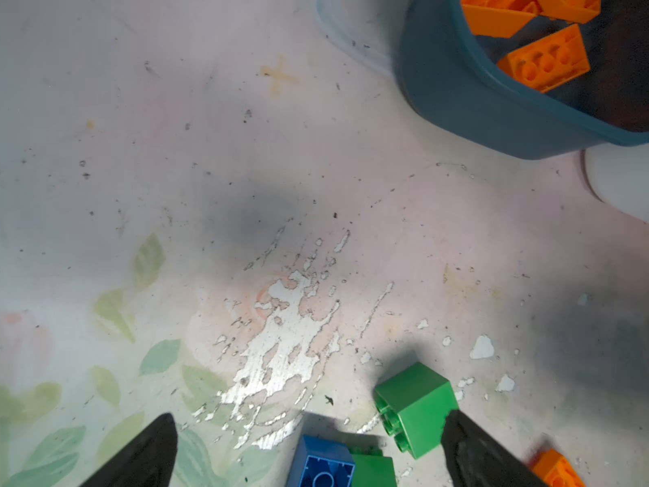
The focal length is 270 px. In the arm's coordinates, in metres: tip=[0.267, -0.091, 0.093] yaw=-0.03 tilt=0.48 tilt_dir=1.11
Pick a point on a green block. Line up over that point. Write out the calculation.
Green block: pixel (414, 398)
Going straight down, the gripper lands at: (279, 343)
Offset right in the picture ≈ 0.080 m
Offset up in the picture ≈ -0.030 m
Picture right, in the arm's axes = (cos(yaw), sin(yaw)) = (cos(-0.03), sin(-0.03)) = (1.000, -0.030)
Picture up, in the arm's axes = (-sin(yaw), cos(yaw)) = (0.030, 1.000)
Move = offset right * picture right + offset up * picture up = 0.080 * (1.000, -0.030) + (-0.030) * (0.030, 1.000) = (0.079, -0.032) m
Goal = tip + move = (0.267, -0.091) + (0.079, -0.032) = (0.346, -0.123) m
Distance to move = sqrt(0.079^2 + (-0.032)^2) = 0.085 m
Lined up to begin with (within 0.02 m)? 0.085 >= 0.02, so no
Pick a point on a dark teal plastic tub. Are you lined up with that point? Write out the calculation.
Dark teal plastic tub: pixel (628, 102)
Going straight down, the gripper lands at: (279, 343)
Offset right in the picture ≈ 0.220 m
Offset up in the picture ≈ 0.144 m
Picture right, in the arm's axes = (cos(yaw), sin(yaw)) = (cos(-0.03), sin(-0.03)) = (1.000, -0.030)
Picture up, in the arm's axes = (-sin(yaw), cos(yaw)) = (0.030, 1.000)
Move = offset right * picture right + offset up * picture up = 0.220 * (1.000, -0.030) + 0.144 * (0.030, 1.000) = (0.224, 0.137) m
Goal = tip + move = (0.267, -0.091) + (0.224, 0.137) = (0.491, 0.046) m
Distance to move = sqrt(0.224^2 + 0.137^2) = 0.263 m
Lined up (within 0.02 m)? 0.263 >= 0.02, so no
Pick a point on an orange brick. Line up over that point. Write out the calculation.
Orange brick: pixel (550, 61)
Going straight down, the gripper lands at: (279, 343)
Offset right in the picture ≈ 0.188 m
Offset up in the picture ≈ 0.178 m
Picture right, in the arm's axes = (cos(yaw), sin(yaw)) = (cos(-0.03), sin(-0.03)) = (1.000, -0.030)
Picture up, in the arm's axes = (-sin(yaw), cos(yaw)) = (0.030, 1.000)
Move = offset right * picture right + offset up * picture up = 0.188 * (1.000, -0.030) + 0.178 * (0.030, 1.000) = (0.193, 0.172) m
Goal = tip + move = (0.267, -0.091) + (0.193, 0.172) = (0.460, 0.081) m
Distance to move = sqrt(0.193^2 + 0.172^2) = 0.259 m
Lined up to begin with (within 0.02 m)? 0.259 >= 0.02, so no
